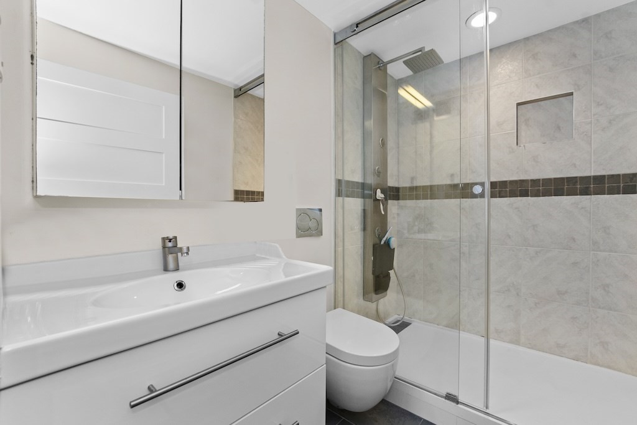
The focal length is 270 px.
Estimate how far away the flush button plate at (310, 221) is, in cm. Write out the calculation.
Edge pixels: (309, 208), (309, 237)
Actual size ≈ 16.8 cm
Size in pixels = 237 − 208 = 29 px
Depth = focal length × actual size ÷ size in pixels = 270 × 16.8 ÷ 29 = 156.4 cm
